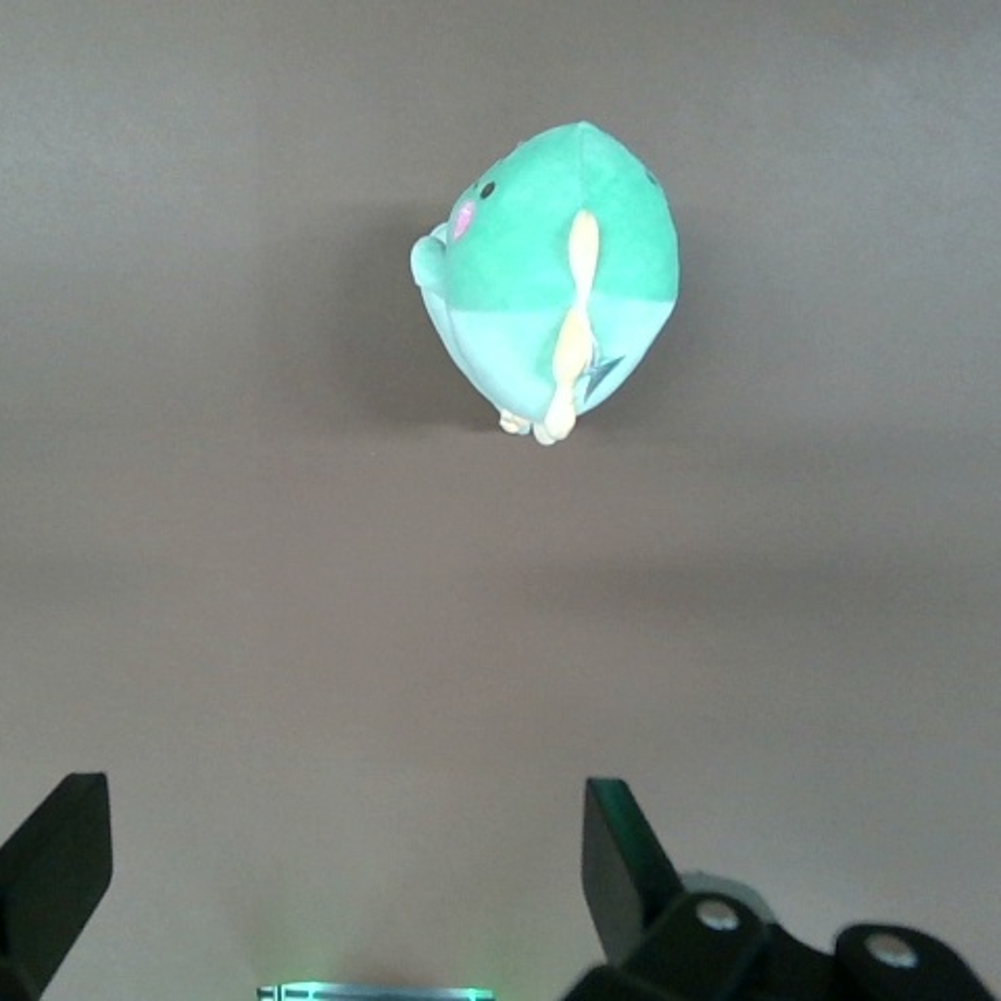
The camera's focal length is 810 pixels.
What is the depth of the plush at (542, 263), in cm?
34.7
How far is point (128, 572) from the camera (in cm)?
55.9
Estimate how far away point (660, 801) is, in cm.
60.1
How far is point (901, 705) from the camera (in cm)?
57.2
